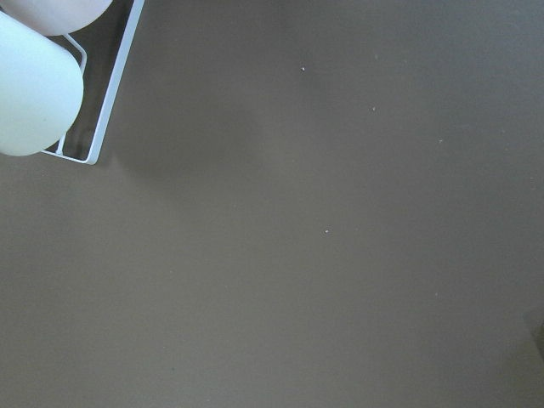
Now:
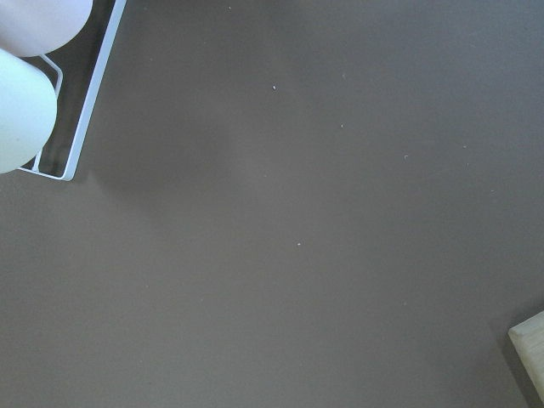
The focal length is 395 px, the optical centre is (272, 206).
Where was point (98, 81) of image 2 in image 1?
[122, 62]
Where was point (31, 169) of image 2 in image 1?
[54, 152]
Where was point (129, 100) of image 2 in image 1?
[154, 82]
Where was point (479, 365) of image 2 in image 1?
[512, 359]
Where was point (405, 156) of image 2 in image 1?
[440, 142]
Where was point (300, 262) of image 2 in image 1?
[328, 250]
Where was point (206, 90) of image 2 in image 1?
[233, 72]
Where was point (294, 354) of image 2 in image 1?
[320, 343]
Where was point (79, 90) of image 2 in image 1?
[103, 72]
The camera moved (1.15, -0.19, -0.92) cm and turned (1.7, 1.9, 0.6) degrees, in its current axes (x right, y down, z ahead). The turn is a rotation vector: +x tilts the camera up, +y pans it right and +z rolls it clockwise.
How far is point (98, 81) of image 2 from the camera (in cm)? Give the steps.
Match in image 1: (122, 62)
Lens distortion: small
Corrected for the turn = (122, 62) rotated by (-1.7, -1.9, -0.6) degrees = (107, 75)
Parallax in x = 107 - 98 = 9 px, too small to triangulate
Depth ≈ 33.0 cm
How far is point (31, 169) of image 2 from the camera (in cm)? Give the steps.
Match in image 1: (54, 152)
Lens distortion: small
Corrected for the turn = (54, 152) rotated by (-1.7, -1.9, -0.6) degrees = (37, 165)
Parallax in x = 37 - 31 = 6 px, too small to triangulate
Depth ≈ 32.0 cm
